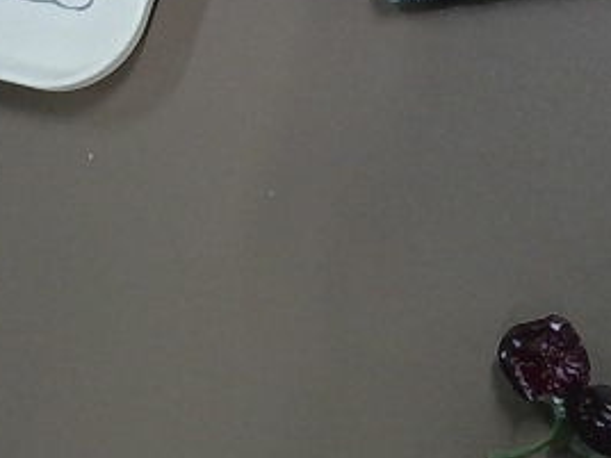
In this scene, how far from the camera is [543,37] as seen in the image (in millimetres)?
364

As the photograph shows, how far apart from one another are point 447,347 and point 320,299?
4.8cm

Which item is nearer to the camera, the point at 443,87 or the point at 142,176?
the point at 443,87

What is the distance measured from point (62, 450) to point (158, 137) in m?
0.118

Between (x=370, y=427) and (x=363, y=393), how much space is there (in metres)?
0.012

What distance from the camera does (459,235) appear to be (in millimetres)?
358

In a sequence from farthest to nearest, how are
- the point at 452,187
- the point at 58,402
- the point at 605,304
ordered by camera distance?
1. the point at 58,402
2. the point at 452,187
3. the point at 605,304

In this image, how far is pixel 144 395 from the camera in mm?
379

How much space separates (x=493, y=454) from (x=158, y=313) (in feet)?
0.424

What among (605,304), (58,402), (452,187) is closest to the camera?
(605,304)

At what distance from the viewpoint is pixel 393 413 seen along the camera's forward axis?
0.352 meters

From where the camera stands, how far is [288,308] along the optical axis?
0.370 meters

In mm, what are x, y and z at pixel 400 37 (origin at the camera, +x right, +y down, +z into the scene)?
(34, -69, 379)

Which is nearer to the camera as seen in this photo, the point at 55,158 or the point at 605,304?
the point at 605,304

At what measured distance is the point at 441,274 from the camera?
35.7 cm

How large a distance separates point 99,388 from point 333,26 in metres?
0.157

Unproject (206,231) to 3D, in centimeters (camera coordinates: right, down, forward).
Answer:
(-3.6, 0.1, 38.5)

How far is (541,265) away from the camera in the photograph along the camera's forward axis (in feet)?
1.141

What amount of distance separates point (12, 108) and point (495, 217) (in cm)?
19.4

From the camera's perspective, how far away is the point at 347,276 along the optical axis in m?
0.366

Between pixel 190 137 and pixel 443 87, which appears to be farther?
pixel 190 137

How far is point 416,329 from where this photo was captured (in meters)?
0.356

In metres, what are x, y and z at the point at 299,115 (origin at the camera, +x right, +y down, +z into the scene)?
(-0.002, -0.042, 0.384)
